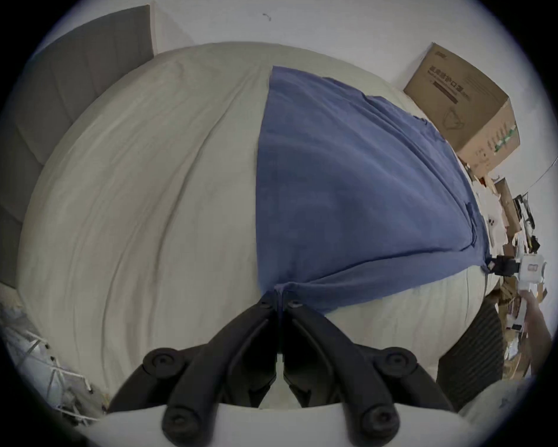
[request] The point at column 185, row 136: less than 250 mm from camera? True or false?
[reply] True
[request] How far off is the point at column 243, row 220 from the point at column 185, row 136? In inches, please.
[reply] They're about 5.0 in apart.
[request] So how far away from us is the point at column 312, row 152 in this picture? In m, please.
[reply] About 0.169 m from the camera.
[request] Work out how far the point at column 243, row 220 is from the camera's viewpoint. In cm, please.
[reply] The depth is 13.2 cm.
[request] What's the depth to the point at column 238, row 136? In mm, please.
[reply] About 166 mm.
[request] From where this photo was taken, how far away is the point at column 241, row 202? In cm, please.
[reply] About 13.8 cm.
